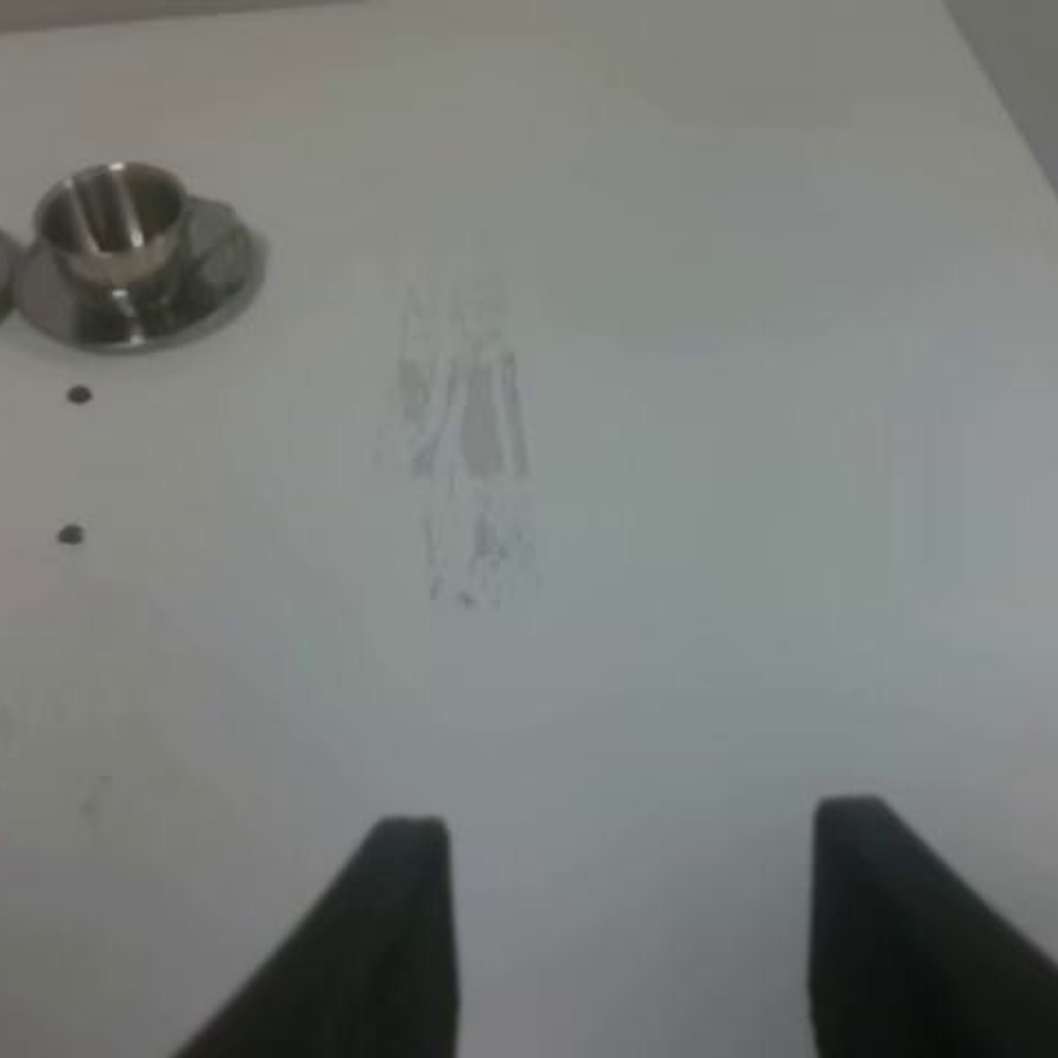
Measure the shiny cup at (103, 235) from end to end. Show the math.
Actual size ≈ 5.5 cm
Endpoints: (38, 235), (186, 235)
Size in pixels = 186 - 38 = 148 px
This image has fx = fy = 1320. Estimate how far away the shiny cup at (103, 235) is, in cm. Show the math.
Distance = focal length · actual size / size in pixels = 1320 · 5.5 / 148 = 49.1 cm
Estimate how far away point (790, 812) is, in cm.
38.7
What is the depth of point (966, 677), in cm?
41.7
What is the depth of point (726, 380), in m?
0.506
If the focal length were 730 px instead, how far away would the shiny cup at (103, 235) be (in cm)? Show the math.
Distance = focal length · actual size / size in pixels = 730 · 5.5 / 148 = 27.1 cm
